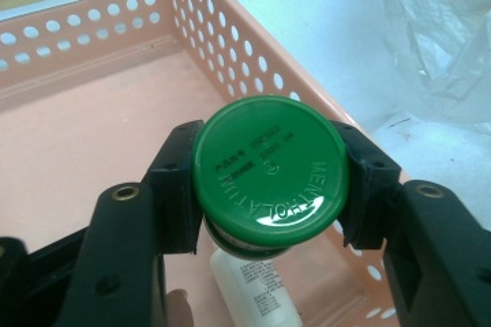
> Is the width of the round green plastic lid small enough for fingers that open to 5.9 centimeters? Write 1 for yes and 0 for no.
1
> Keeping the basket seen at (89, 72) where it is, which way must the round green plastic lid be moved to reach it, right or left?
left
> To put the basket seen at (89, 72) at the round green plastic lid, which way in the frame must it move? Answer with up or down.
down
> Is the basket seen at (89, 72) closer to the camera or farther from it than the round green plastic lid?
farther
